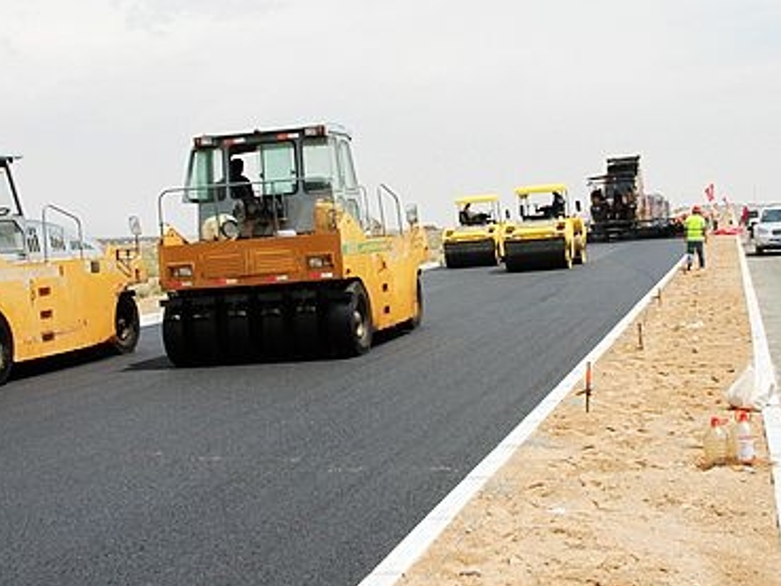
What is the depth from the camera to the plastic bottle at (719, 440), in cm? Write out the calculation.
Opposite edges: (715, 414), (719, 465)
Actual size across the view ≈ 34.9 cm
Size in pixels = sqrt((719 - 715)^2 + (465 - 414)^2) = 51 px
Focal length ≈ 1260 px
Distance = focal length * actual size / size in pixels = 1260 * 34.9 / 51 = 862.2 cm
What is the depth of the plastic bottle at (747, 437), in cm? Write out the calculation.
Opposite edges: (746, 409), (746, 465)
Actual size across the view ≈ 38.1 cm
Size in pixels = 465 - 409 = 56 px
Distance = focal length * actual size / size in pixels = 1260 * 38.1 / 56 = 857.2 cm
